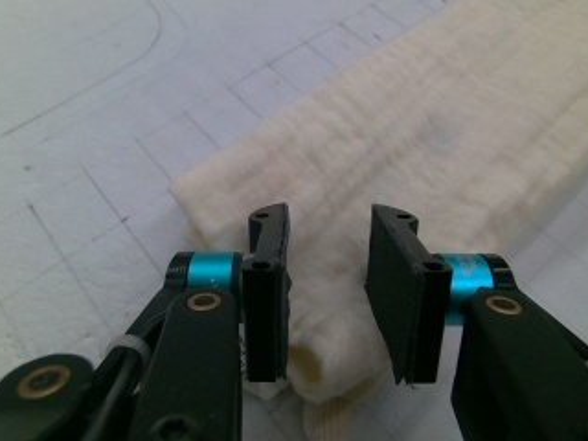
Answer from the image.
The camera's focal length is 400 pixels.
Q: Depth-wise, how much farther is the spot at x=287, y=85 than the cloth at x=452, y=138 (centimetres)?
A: 2.1 centimeters.
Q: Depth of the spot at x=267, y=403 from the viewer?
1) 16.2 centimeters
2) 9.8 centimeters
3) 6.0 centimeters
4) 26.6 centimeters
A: 2
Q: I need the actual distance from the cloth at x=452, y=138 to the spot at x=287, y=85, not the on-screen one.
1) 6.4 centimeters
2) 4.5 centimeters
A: 1
